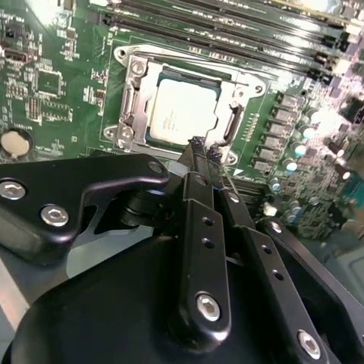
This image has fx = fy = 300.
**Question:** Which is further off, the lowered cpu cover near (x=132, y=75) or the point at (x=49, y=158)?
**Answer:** the point at (x=49, y=158)

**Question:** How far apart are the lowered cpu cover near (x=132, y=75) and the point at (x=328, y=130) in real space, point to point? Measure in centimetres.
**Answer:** 14.7 cm

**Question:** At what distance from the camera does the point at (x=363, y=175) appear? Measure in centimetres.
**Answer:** 21.8 cm

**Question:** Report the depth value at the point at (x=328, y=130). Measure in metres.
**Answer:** 0.224 m

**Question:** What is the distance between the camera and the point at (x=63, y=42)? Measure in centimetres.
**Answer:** 18.6 cm

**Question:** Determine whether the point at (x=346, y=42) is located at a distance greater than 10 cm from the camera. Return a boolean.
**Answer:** true

